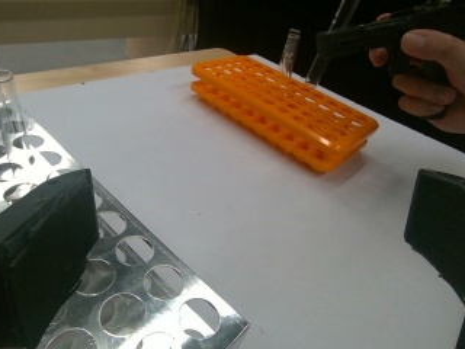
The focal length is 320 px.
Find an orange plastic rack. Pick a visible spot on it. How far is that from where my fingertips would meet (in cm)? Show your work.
Where the fingertips would meet: pixel (244, 195), depth ≈ 11.4 cm
Orange plastic rack: pixel (304, 121), depth ≈ 37.4 cm
Forward = object depth - fingertip depth = 37.4 - 11.4 = 26.0 cm
Right of the fingertips ≈ 9.3 cm
Down from the fingertips ≈ -7.0 cm
Straight-line distance = √(forward² + right² + down²) = √(26.0² + 9.3² + (-7.0)²) = 28.5 cm
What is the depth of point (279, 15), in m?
1.294
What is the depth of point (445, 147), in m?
0.496
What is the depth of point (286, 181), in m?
0.357
